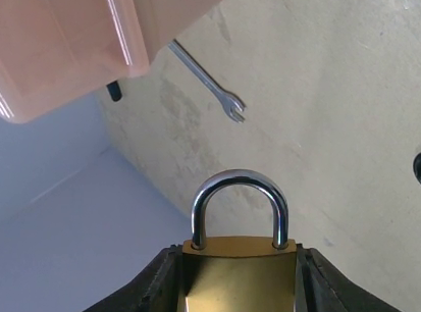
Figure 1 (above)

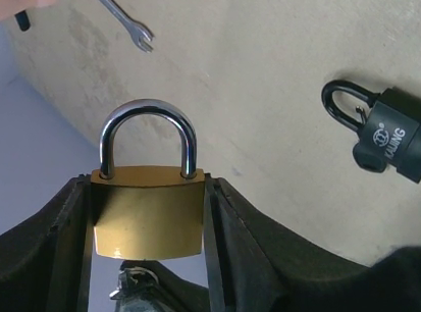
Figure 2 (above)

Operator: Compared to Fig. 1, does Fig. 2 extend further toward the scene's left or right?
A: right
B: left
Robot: A
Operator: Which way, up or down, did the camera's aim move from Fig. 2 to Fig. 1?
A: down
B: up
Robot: B
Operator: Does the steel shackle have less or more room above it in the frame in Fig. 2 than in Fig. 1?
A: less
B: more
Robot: A
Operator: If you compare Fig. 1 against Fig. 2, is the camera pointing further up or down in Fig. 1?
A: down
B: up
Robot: B
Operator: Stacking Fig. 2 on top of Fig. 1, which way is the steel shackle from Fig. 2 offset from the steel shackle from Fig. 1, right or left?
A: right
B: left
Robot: B
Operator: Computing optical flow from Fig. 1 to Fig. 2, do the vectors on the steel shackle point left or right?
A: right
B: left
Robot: B
